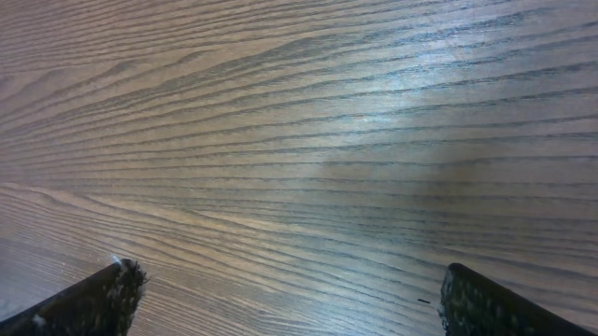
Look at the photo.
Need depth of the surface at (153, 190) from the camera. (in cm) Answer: approximately 25.6 centimetres
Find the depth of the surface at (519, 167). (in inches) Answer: approximately 5.9 inches
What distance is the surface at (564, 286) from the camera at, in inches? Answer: approximately 5.9 inches
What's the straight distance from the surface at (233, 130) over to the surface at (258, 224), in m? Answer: approximately 0.070 metres
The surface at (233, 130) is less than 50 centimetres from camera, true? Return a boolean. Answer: true
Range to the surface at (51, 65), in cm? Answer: approximately 28.5 centimetres
